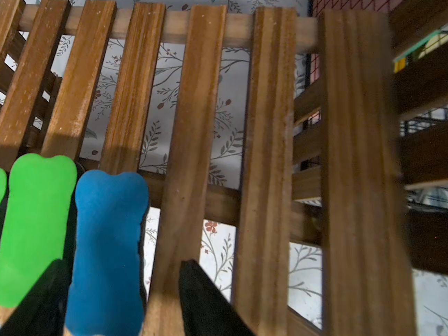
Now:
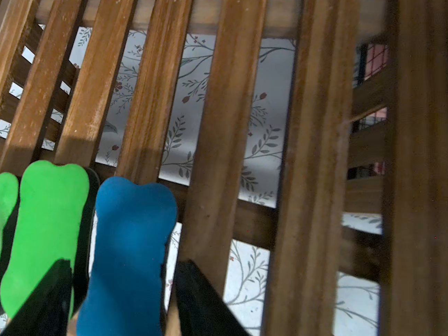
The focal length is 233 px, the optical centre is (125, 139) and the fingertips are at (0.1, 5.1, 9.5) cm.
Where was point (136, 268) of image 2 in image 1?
[116, 246]
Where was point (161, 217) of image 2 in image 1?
[136, 200]
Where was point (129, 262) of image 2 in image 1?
[110, 241]
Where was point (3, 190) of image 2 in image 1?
out of view
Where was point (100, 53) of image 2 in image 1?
[82, 57]
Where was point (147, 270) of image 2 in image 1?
[126, 248]
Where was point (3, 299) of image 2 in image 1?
out of view
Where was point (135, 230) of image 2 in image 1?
[114, 213]
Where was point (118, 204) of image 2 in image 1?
[97, 192]
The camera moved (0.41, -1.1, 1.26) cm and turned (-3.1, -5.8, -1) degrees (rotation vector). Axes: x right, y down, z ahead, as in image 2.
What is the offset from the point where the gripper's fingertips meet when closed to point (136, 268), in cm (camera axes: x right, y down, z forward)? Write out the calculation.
Match in image 1: (116, 246)
Lens distortion: small
With the camera's turn undone = (116, 246) rotated by (3.1, 5.8, 1) degrees = (138, 231)
Disparity in y = 231 - 268 = -37 px
Pixels from centre = 231 - 139 = 92 px
Depth = (focal length * move down - pixels from centre * move ahead) / disparity = (233 * (-1.1) - 92 * 1.26) / (-37) = (-256.3 - 115.92) / (-37) = -372.22 / (-37) = 10.1 cm
Right of the camera ~ 0.5 cm
Down from the camera ~ 5.2 cm
Offset = (right, down, depth) - fingertips = (0.5, 5.2, 10.1) - (0.1, 5.1, 9.5) = (0.4, 0.1, 0.6) cm
Between the fingers? yes
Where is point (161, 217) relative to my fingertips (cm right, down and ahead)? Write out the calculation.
Match in image 1: (136, 200)
Lens distortion: small
With the camera's turn undone = (136, 200) rotated by (3.1, 5.8, 1) degrees = (159, 188)
Disparity in y = 188 - 217 = -29 px
Pixels from centre = 188 - 139 = 49 px
Depth = (focal length * move down - pixels from centre * move ahead) / disparity = (233 * (-1.1) - 49 * 1.26) / (-29) = (-256.3 - 61.74) / (-29) = -318.04 / (-29) = 11.0 cm
Right of the camera ~ 1.7 cm
Down from the camera ~ 3.4 cm
Offset = (right, down, depth) - fingertips = (1.7, 3.4, 11.0) - (0.1, 5.1, 9.5) = (1.6, -1.7, 1.5) cm
Between the fingers? no
